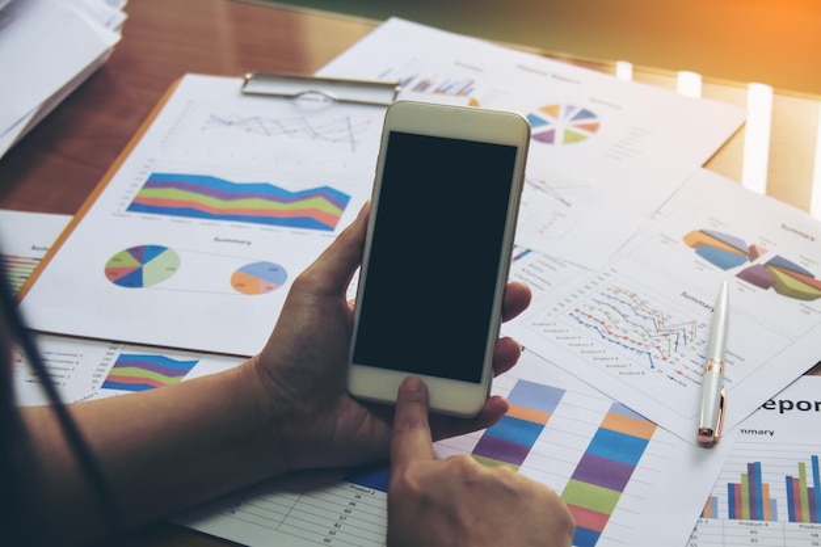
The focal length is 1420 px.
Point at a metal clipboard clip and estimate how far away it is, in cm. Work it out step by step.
Location: (320, 88)
Opposite edges: (243, 83), (396, 93)
Size in the image = √((396 − 243)² + (93 − 83)²) = 153 px
Actual size ≈ 11.1 cm
Distance = focal length × actual size ÷ size in the image = 1420 × 11.1 ÷ 153 = 103.0 cm
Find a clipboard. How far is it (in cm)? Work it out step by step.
Location: (228, 234)
Opposite edges: (55, 333), (380, 81)
Size in the image = √((380 − 55)² + (333 − 81)²) = 411 px
Actual size ≈ 26.2 cm
Distance = focal length × actual size ÷ size in the image = 1420 × 26.2 ÷ 411 = 90.5 cm
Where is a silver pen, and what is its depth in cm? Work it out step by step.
Location: (714, 374)
Opposite edges: (707, 445), (723, 281)
Size in the image = √((723 − 707)² + (445 − 281)²) = 165 px
Actual size ≈ 9.0 cm
Distance = focal length × actual size ÷ size in the image = 1420 × 9.0 ÷ 165 = 77.5 cm
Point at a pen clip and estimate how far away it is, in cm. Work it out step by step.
Location: (720, 416)
Opposite edges: (716, 441), (725, 390)
Size in the image = √((725 − 716)² + (441 − 390)²) = 52 px
Actual size ≈ 2.8 cm
Distance = focal length × actual size ÷ size in the image = 1420 × 2.8 ÷ 52 = 76.5 cm
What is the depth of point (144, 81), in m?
1.067
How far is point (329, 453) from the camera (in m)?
0.757
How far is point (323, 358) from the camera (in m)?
0.764
